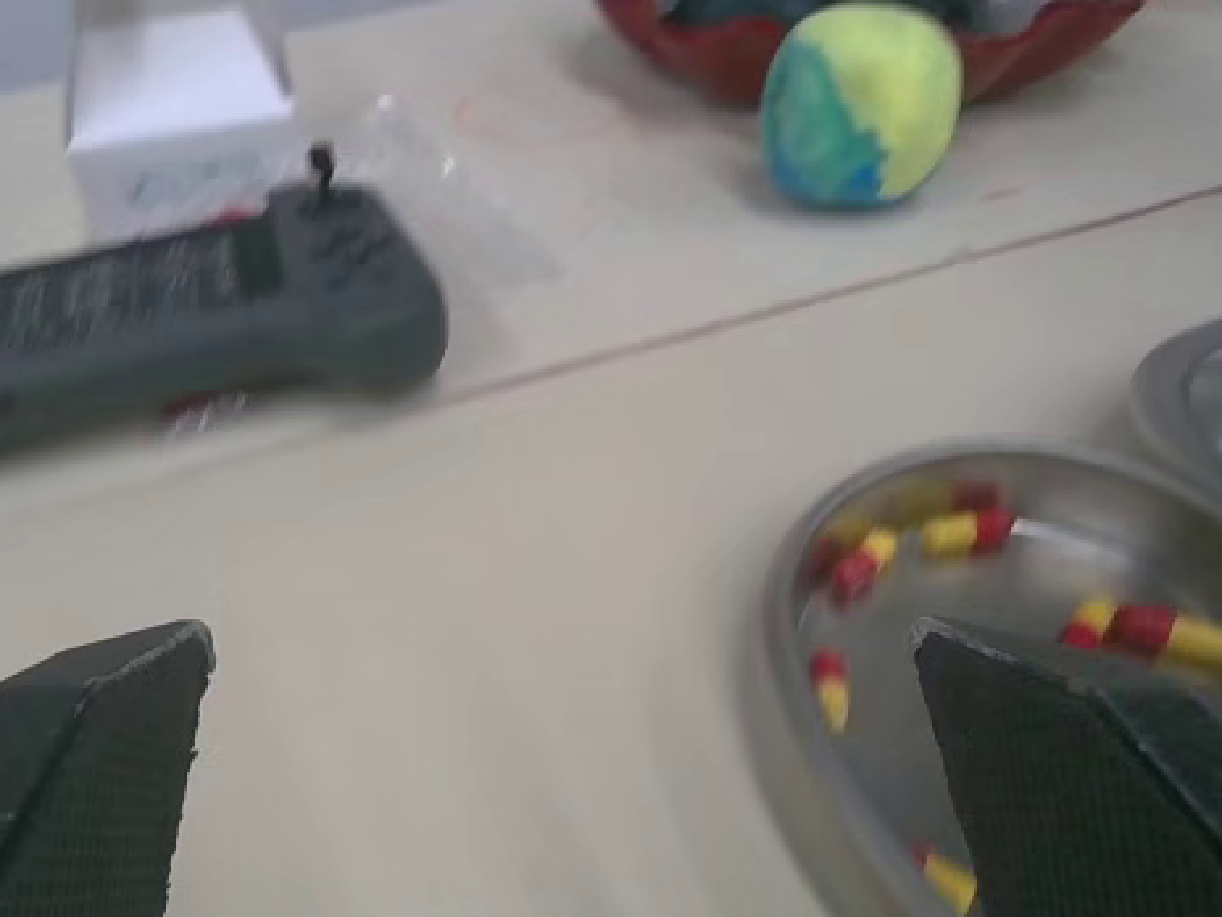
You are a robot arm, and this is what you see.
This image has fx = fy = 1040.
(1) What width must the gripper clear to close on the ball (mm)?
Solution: 67
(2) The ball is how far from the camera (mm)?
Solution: 348
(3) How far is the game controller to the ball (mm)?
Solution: 269
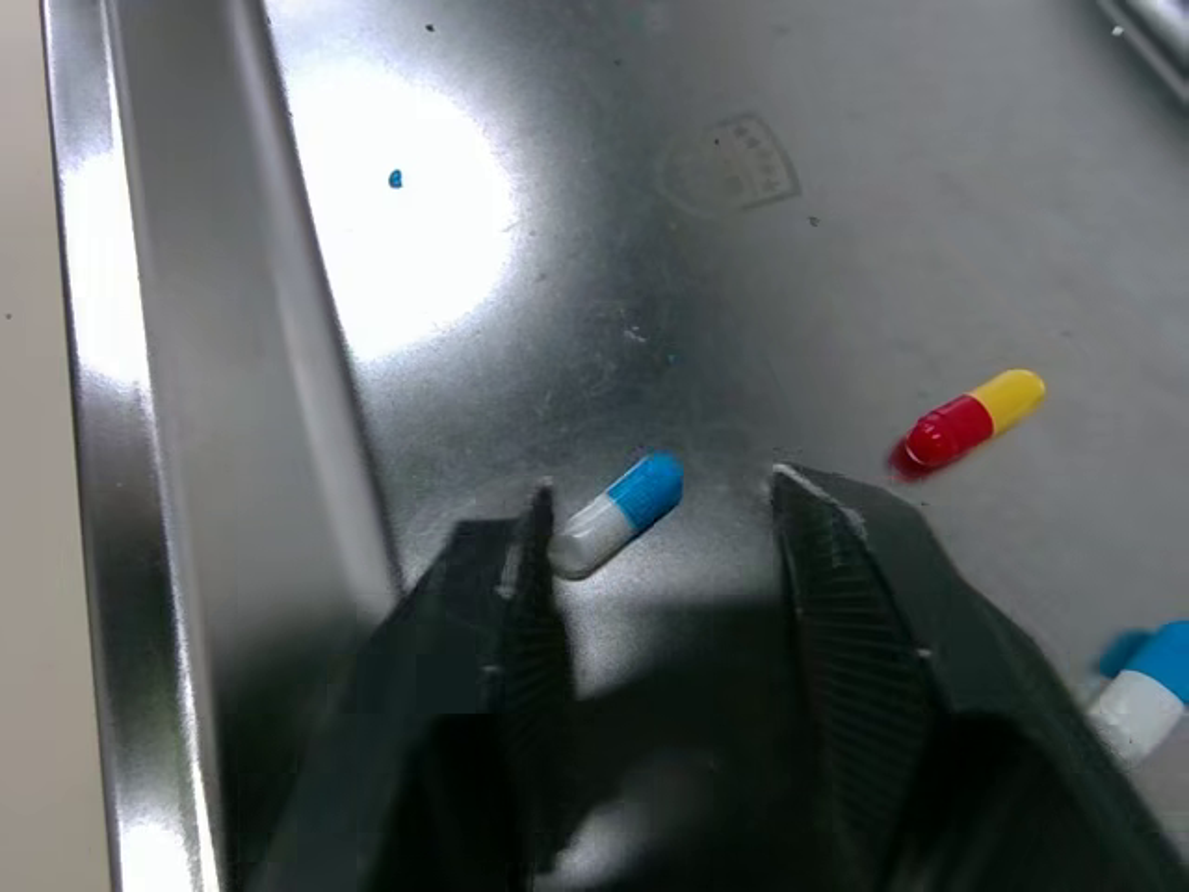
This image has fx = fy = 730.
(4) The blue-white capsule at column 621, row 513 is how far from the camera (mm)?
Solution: 101
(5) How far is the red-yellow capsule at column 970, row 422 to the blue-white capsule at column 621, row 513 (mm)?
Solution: 52
